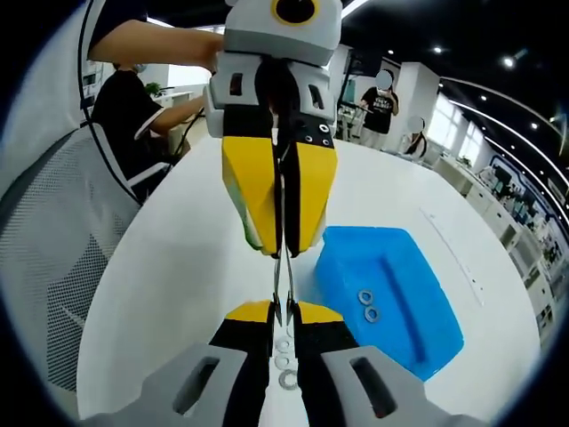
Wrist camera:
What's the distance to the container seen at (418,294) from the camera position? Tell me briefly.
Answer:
The container seen at (418,294) sits 0.164 meters from the camera.
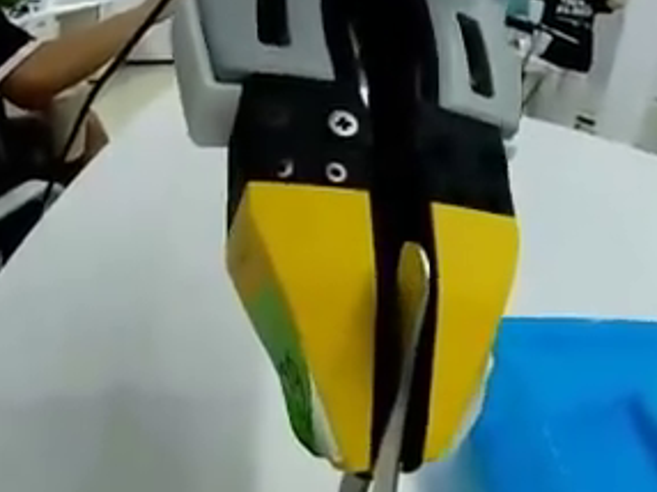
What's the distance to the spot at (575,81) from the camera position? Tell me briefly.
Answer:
The spot at (575,81) sits 2.073 meters from the camera.
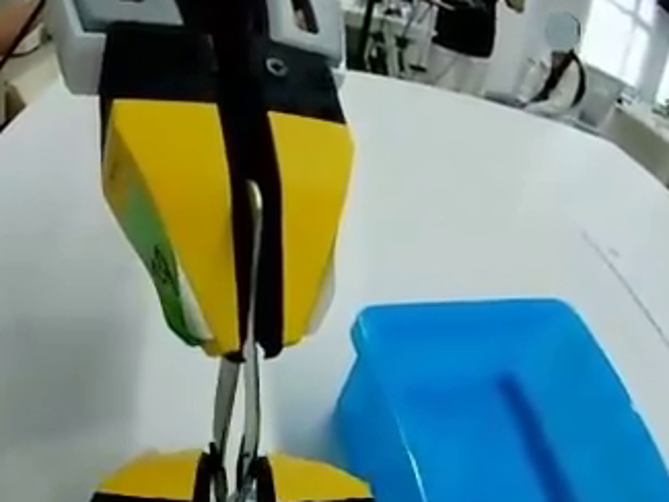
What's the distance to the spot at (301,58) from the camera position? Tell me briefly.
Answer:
The spot at (301,58) sits 0.098 meters from the camera.
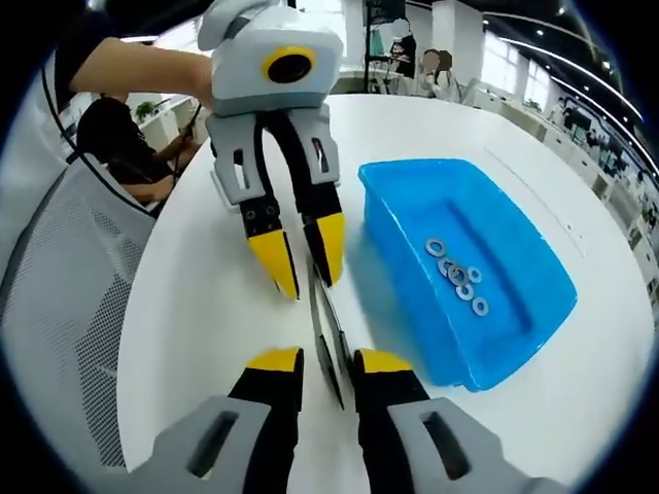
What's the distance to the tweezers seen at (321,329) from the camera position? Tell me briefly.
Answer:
The tweezers seen at (321,329) sits 0.135 meters from the camera.
